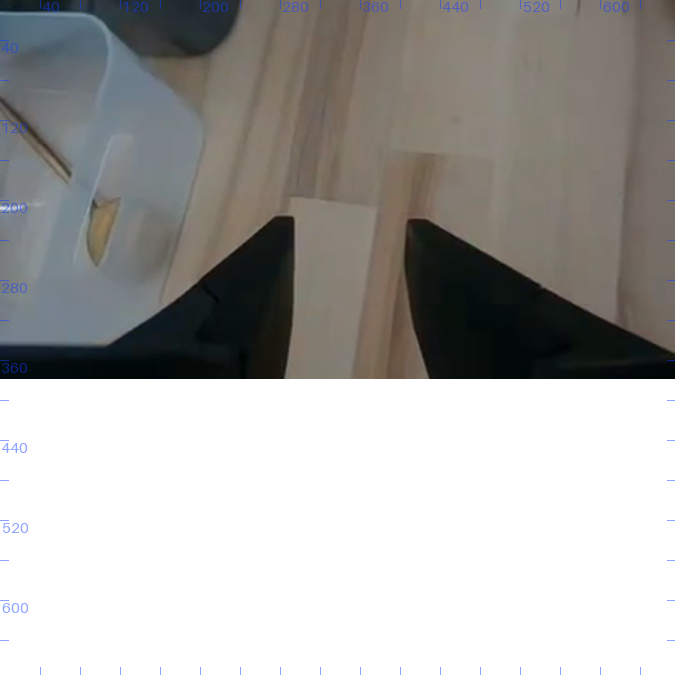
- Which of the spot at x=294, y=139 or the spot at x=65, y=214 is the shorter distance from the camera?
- Out of the spot at x=294, y=139 and the spot at x=65, y=214, closest to the camera is the spot at x=65, y=214.
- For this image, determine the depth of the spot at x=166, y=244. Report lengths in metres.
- The spot at x=166, y=244 lies at roughly 0.258 meters from the camera.
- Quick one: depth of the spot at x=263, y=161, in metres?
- Looking through the camera, the spot at x=263, y=161 is about 0.255 meters away.
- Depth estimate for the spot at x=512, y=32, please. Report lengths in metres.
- Looking through the camera, the spot at x=512, y=32 is about 0.234 meters away.
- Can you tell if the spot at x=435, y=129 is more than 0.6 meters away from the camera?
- no
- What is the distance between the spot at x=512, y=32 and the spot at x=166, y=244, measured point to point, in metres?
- The Euclidean distance from the spot at x=512, y=32 to the spot at x=166, y=244 measures 0.185 meters.
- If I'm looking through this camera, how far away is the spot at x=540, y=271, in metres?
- The range from the camera to the spot at x=540, y=271 is 0.211 meters.
